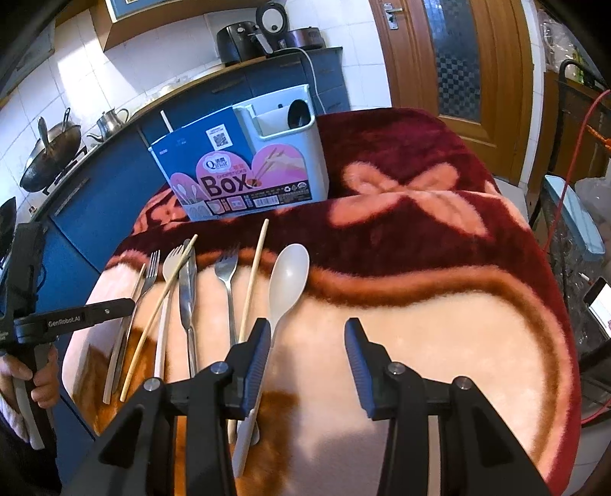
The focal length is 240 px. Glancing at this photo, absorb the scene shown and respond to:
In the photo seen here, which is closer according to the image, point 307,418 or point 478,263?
point 307,418

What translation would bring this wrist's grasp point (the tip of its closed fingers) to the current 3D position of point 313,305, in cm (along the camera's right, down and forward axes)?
(0.4, -0.9, 2.7)

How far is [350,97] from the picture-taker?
1230mm

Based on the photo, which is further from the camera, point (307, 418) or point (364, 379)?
point (307, 418)

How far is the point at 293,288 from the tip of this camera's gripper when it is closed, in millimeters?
40

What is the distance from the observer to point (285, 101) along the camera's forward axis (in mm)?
206

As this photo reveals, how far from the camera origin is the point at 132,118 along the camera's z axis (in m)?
0.441

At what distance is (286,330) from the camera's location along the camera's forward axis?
14.9 cm

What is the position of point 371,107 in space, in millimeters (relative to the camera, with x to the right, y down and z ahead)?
(420, -1019, 1219)

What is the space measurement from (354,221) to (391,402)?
0.517 ft

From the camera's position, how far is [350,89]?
1183 mm

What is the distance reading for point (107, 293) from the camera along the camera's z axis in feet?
0.805

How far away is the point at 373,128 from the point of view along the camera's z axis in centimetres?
32.7

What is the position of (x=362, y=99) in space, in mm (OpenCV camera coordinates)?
(364, -1066, 1206)

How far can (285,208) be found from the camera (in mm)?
236

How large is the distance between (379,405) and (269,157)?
20.7cm

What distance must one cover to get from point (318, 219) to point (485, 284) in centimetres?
15.1

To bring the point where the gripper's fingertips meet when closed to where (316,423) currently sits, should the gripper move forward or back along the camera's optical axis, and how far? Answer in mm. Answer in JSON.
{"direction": "back", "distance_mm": 22}

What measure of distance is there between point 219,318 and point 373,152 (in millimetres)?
264

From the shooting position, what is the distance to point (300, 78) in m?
0.887

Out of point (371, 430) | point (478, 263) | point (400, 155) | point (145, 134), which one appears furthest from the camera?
point (145, 134)

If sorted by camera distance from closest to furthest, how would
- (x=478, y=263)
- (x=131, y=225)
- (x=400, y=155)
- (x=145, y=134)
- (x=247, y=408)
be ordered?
1. (x=247, y=408)
2. (x=478, y=263)
3. (x=400, y=155)
4. (x=145, y=134)
5. (x=131, y=225)

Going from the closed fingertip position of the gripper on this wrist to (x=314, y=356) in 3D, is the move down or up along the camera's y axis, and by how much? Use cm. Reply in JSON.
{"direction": "down", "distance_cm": 1.9}

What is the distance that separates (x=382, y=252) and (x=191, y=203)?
0.225 metres

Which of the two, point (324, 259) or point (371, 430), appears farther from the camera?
point (324, 259)

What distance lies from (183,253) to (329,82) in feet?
4.444

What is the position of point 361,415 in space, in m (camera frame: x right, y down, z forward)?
(0.029, 0.080, 0.104)
